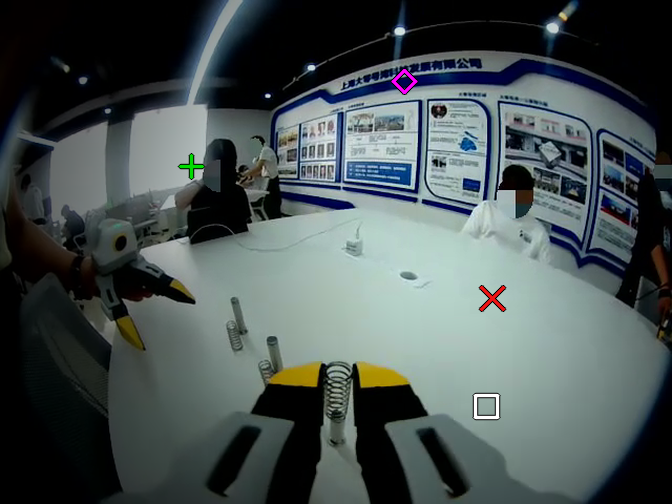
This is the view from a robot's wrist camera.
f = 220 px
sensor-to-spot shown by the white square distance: 0.17 meters.
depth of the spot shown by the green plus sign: 3.40 meters.
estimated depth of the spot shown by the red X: 0.39 meters.
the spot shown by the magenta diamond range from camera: 1.82 meters.
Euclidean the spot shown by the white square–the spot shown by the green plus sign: 4.92 meters.
